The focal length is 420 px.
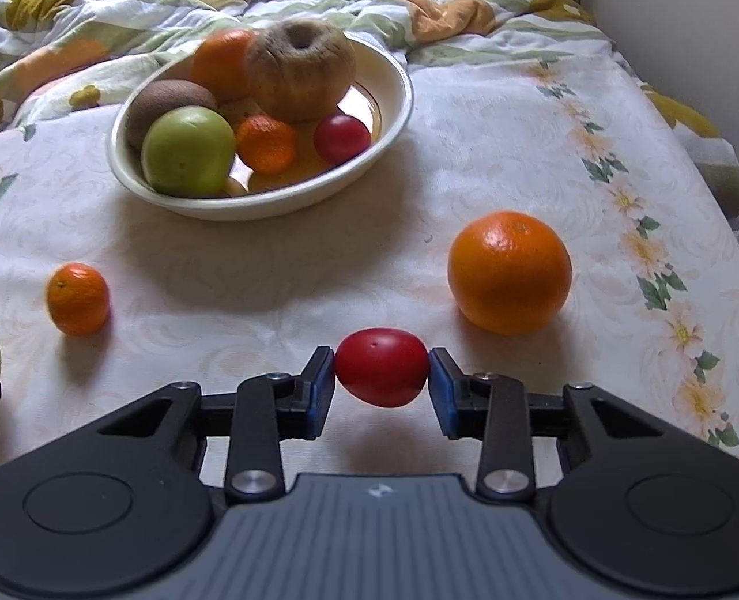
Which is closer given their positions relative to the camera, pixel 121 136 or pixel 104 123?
pixel 121 136

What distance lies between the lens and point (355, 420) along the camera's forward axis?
174 millimetres

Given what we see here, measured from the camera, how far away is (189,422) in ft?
0.263

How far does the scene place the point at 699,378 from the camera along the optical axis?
17.5cm

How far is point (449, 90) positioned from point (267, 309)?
0.217 meters

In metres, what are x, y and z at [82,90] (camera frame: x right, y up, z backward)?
(-0.507, 0.348, -0.559)

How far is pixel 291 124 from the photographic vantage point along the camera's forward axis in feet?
0.794

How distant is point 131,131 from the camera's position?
222 millimetres

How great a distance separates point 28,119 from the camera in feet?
1.784

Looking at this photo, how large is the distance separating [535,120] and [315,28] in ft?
0.551

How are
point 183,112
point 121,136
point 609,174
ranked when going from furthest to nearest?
point 609,174, point 121,136, point 183,112

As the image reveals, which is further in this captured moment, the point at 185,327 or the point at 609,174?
the point at 609,174

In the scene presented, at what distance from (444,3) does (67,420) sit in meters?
0.933

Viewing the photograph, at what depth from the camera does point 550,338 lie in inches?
7.58

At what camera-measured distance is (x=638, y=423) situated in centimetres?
7.1

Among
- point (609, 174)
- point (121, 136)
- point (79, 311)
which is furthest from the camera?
point (609, 174)

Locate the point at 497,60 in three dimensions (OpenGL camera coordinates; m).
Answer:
(0.233, 0.428, -0.664)

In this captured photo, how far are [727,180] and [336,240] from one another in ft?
1.724

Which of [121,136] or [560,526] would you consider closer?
[560,526]

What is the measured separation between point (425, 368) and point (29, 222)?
28.2 centimetres

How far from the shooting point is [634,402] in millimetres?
174

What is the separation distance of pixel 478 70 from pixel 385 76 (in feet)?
0.395

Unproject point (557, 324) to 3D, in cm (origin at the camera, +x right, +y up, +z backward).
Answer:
(9.1, -1.4, -19.6)
